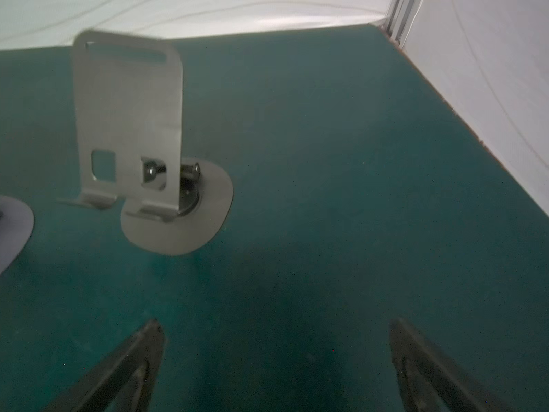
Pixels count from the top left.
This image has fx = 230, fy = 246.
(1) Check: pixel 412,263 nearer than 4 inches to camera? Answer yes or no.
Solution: No.
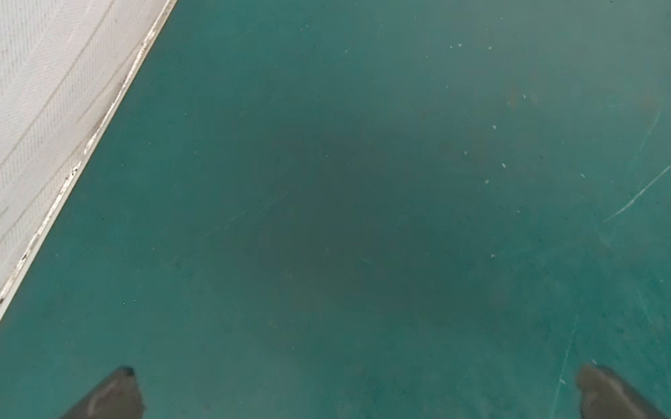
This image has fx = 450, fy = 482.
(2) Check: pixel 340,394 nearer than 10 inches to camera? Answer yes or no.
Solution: Yes.
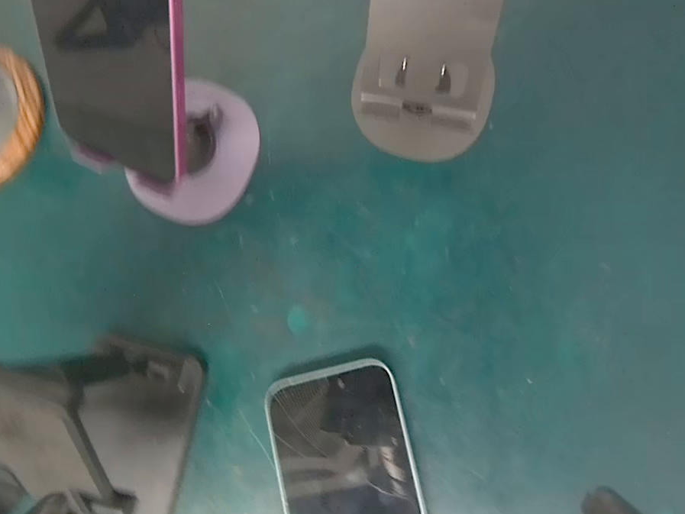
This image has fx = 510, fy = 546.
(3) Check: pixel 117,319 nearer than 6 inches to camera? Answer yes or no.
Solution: No.
